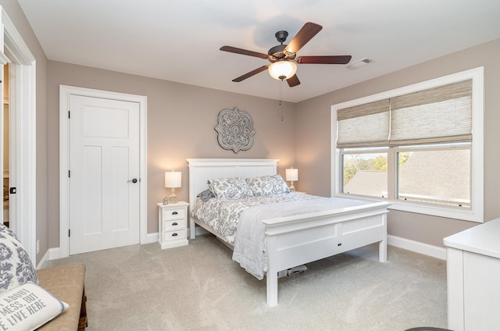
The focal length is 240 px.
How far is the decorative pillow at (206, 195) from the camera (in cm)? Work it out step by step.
Edges: (197, 197), (211, 190)
Physical span ≈ 24.0 cm
Span in pixels = √((211 - 197)² + (197 - 190)²) = 16 px
Distance = focal length × physical span / span in pixels = 240 × 24.0 / 16 = 360.0 cm
